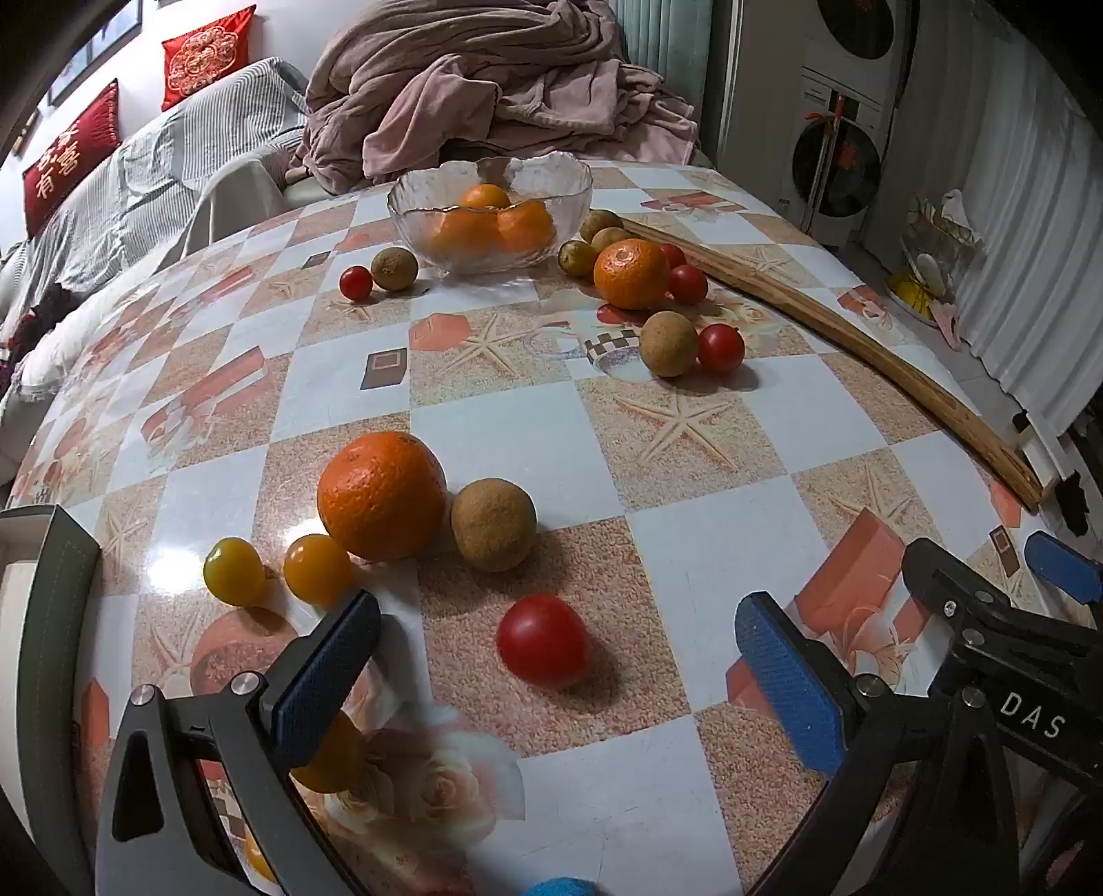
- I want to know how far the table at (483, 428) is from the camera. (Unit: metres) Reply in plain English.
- The table at (483, 428) is at a depth of 0.152 metres.
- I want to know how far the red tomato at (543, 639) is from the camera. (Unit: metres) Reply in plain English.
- The red tomato at (543, 639) is at a depth of 0.091 metres.
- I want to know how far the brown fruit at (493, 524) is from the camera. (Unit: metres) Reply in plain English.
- The brown fruit at (493, 524) is at a depth of 0.107 metres.
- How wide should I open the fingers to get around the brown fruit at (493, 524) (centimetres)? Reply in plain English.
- From the image, the width of the brown fruit at (493, 524) is estimated at 2.3 centimetres.
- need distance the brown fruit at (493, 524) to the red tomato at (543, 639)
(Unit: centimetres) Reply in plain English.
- From the brown fruit at (493, 524) to the red tomato at (543, 639) it is 3.2 centimetres.
